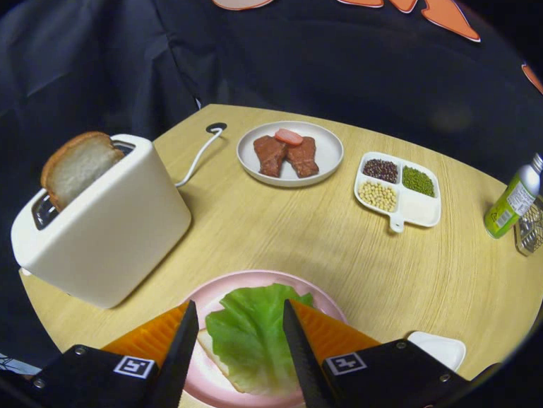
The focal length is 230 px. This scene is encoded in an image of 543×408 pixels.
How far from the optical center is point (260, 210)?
36.0 centimetres

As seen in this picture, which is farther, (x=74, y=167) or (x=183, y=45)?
(x=183, y=45)

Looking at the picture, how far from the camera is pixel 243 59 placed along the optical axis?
67.7 cm

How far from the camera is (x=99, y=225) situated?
0.600 ft

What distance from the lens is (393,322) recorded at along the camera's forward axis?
0.220m

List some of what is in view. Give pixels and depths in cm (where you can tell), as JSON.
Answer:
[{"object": "green lettuce leaf", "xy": [249, 331]}, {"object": "white tray", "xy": [442, 348]}, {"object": "pink plate", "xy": [210, 299], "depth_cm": 24.2}, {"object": "white toaster", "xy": [108, 226], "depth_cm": 19.3}, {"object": "green bottle", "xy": [512, 201]}, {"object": "round wooden table", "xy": [332, 250], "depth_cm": 30.2}]

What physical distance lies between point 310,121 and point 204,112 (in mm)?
335

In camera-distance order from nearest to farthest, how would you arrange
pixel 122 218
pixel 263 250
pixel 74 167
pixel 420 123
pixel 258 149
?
pixel 74 167 → pixel 122 218 → pixel 263 250 → pixel 258 149 → pixel 420 123

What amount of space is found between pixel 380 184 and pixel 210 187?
30.0cm

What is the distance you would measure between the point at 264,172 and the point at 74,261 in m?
0.322

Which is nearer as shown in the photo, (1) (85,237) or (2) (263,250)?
(1) (85,237)

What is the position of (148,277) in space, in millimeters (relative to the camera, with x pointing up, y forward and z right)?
(-119, 278, -170)

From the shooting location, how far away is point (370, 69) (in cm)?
46.7

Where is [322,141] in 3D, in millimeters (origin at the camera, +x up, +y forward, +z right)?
(150, 469, 110)

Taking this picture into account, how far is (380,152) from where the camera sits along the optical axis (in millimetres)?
454

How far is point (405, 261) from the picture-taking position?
0.910 feet

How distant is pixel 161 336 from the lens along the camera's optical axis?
86mm

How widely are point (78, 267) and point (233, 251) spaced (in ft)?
0.661
